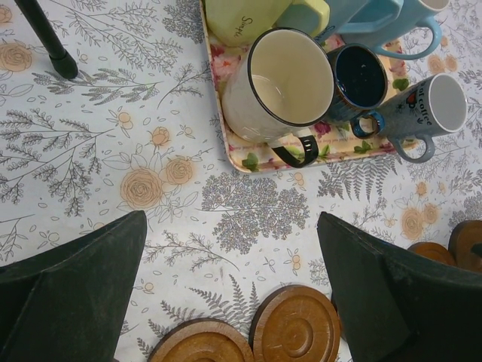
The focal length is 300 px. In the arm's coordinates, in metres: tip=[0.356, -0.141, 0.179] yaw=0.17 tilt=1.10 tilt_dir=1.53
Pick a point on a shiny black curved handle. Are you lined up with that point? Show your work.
Shiny black curved handle: at (309, 141)
Where the gripper would land if lowered vertically: (172, 228)
Offset right in the image ~ 0.102 m
Offset up in the image ~ 0.076 m
Image right, in the arm's axes = (cos(yaw), sin(yaw)) = (cos(0.17), sin(0.17)) = (0.986, 0.169)
Image up, in the arm's axes = (-sin(yaw), cos(yaw)) = (-0.169, 0.986)
Move = offset right * image right + offset up * image up = 0.102 * (0.986, 0.169) + 0.076 * (-0.169, 0.986) = (0.088, 0.092) m
Target = tip + move = (0.356, -0.141) + (0.088, 0.092) = (0.444, -0.049) m
Distance to move = sqrt(0.088**2 + 0.092**2) = 0.127 m
Lined up (within 0.02 m)? 0.127 >= 0.02, so no
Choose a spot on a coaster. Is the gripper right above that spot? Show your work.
Coaster: at (205, 339)
Where the gripper would land if lowered vertically: (172, 228)
Offset right in the image ~ 0.035 m
Offset up in the image ~ -0.106 m
Image right, in the arm's axes = (cos(yaw), sin(yaw)) = (cos(0.17), sin(0.17)) = (0.986, 0.169)
Image up, in the arm's axes = (-sin(yaw), cos(yaw)) = (-0.169, 0.986)
Move = offset right * image right + offset up * image up = 0.035 * (0.986, 0.169) + (-0.106) * (-0.169, 0.986) = (0.052, -0.099) m
Target = tip + move = (0.356, -0.141) + (0.052, -0.099) = (0.408, -0.240) m
Distance to move = sqrt(0.052**2 + (-0.099)**2) = 0.112 m
Lined up (within 0.02 m)? 0.112 >= 0.02, so no
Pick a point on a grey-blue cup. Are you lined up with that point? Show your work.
Grey-blue cup: at (429, 109)
Where the gripper would land if lowered vertically: (172, 228)
Offset right in the image ~ 0.250 m
Offset up in the image ~ 0.128 m
Image right, in the arm's axes = (cos(yaw), sin(yaw)) = (cos(0.17), sin(0.17)) = (0.986, 0.169)
Image up, in the arm's axes = (-sin(yaw), cos(yaw)) = (-0.169, 0.986)
Move = offset right * image right + offset up * image up = 0.250 * (0.986, 0.169) + 0.128 * (-0.169, 0.986) = (0.225, 0.168) m
Target = tip + move = (0.356, -0.141) + (0.225, 0.168) = (0.581, 0.027) m
Distance to move = sqrt(0.225**2 + 0.168**2) = 0.281 m
Lined up (within 0.02 m)? 0.281 >= 0.02, so no
